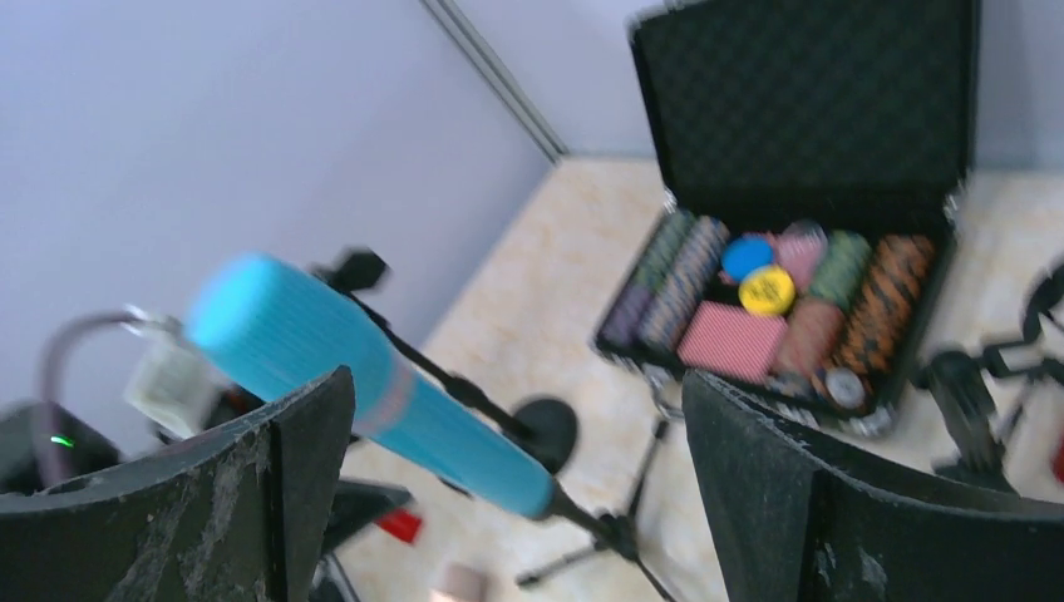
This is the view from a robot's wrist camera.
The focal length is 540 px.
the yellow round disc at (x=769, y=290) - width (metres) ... 0.051
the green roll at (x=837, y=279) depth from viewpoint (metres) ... 0.463
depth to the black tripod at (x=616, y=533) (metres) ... 0.455
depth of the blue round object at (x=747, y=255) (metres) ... 0.557
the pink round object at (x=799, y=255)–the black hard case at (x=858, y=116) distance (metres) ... 0.131
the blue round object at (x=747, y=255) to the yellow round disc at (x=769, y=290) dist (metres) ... 0.054
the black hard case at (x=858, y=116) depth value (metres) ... 0.470
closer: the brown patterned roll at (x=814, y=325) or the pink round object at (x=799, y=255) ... brown patterned roll
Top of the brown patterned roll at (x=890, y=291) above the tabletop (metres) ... 0.042
